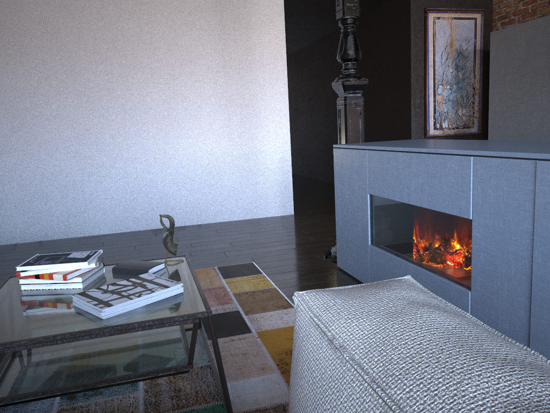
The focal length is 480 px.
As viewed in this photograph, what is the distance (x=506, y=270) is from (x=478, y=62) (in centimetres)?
472

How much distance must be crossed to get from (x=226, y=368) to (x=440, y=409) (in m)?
1.53

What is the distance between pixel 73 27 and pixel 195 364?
3789 mm

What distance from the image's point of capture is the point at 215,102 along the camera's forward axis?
4964 millimetres

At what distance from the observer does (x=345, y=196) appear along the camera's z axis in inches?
119

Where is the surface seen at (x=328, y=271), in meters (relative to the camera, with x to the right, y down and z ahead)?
(0.36, 0.42, 3.20)

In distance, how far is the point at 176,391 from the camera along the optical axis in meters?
1.79

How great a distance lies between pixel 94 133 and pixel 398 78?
11.7 feet

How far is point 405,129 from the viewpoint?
18.9 ft

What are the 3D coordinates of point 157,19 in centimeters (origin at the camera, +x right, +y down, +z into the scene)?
(-116, -187, 469)

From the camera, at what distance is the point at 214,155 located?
504 centimetres

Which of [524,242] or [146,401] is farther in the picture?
[146,401]

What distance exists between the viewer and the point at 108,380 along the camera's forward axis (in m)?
1.49

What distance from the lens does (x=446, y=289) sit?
6.82 ft

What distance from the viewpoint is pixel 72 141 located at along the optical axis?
4.64 m

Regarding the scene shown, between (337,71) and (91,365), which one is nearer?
(91,365)

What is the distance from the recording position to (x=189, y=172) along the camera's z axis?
5.00 m

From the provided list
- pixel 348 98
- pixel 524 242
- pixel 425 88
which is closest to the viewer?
pixel 524 242

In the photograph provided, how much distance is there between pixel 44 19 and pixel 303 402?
15.6 feet

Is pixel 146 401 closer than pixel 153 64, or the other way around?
pixel 146 401

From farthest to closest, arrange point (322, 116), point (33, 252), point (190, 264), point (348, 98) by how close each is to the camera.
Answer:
1. point (322, 116)
2. point (33, 252)
3. point (348, 98)
4. point (190, 264)

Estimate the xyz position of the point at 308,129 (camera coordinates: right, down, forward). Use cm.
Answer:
(63, -151, 900)

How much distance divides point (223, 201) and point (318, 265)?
2.04m
